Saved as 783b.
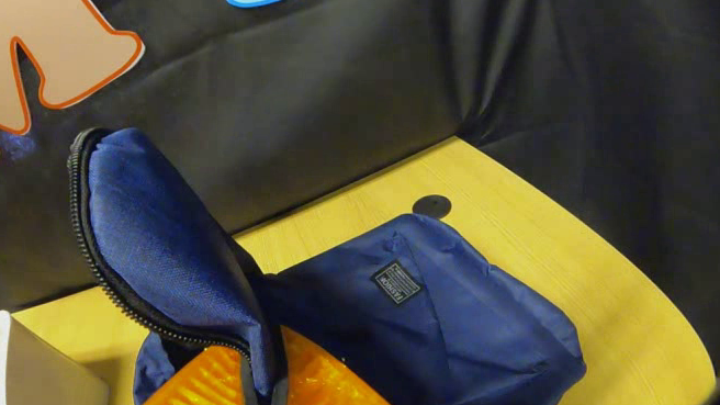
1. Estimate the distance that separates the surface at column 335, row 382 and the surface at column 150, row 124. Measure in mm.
384 mm
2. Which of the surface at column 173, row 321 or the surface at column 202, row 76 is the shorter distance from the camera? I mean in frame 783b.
the surface at column 173, row 321
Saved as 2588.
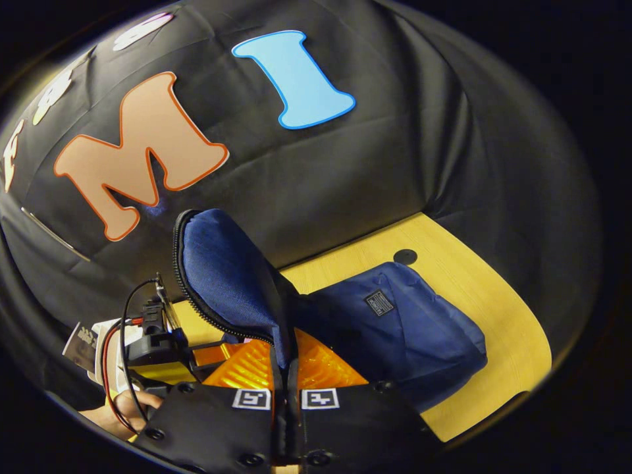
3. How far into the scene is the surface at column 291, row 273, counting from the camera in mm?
505 mm
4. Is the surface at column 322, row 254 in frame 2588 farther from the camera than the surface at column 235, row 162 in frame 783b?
yes
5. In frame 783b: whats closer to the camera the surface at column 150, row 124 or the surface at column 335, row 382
the surface at column 335, row 382
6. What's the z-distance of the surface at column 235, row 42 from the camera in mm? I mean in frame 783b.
333 mm
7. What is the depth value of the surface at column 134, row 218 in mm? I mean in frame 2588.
329 mm
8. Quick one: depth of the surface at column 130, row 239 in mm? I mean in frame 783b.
89 mm
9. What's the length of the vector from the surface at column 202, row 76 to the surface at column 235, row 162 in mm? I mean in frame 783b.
138 mm
